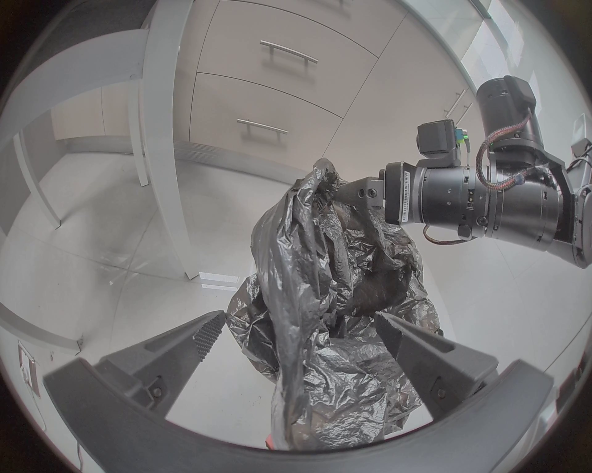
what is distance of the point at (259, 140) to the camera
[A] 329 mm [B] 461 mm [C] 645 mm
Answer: B
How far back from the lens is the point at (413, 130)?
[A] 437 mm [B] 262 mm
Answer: A
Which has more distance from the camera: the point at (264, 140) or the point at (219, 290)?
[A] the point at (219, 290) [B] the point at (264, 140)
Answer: B
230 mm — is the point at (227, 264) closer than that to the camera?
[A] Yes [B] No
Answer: B
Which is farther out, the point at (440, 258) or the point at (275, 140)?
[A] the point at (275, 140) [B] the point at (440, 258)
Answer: B
